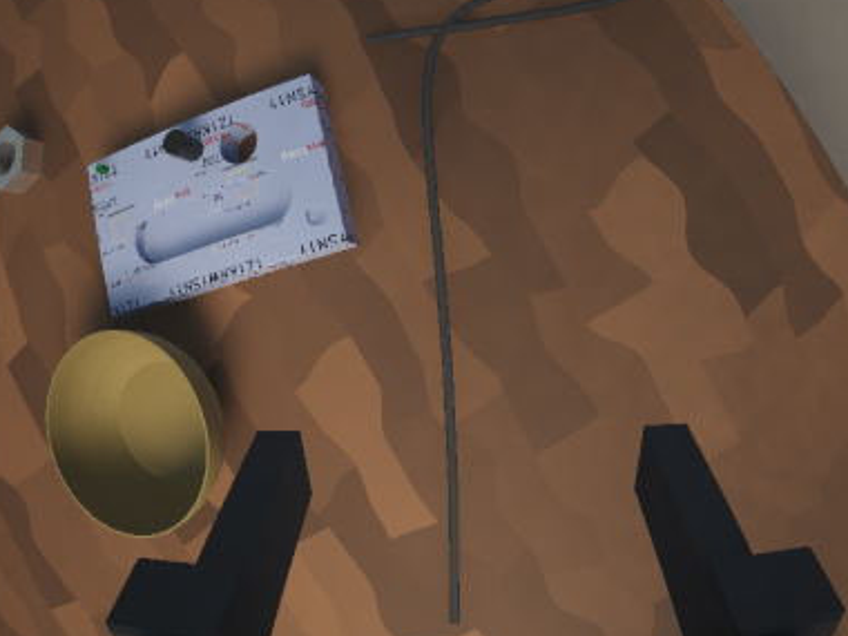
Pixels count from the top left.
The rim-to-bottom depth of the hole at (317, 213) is 4 millimeters.
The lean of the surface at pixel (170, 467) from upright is 89 deg.
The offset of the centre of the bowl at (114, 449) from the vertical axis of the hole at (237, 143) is 163 millimeters.
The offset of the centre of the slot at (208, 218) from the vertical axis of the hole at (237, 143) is 42 millimeters.
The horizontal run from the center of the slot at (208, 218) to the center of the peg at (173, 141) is 40 millimeters.
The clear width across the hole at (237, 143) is 23 millimeters.
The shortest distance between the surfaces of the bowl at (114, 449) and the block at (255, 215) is 14 millimeters.
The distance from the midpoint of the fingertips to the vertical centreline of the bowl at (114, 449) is 197 millimeters.
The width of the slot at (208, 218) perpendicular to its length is 29 millimeters.
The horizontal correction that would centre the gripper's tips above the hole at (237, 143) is 183 millimeters.
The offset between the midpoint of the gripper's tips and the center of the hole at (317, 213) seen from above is 122 millimeters.
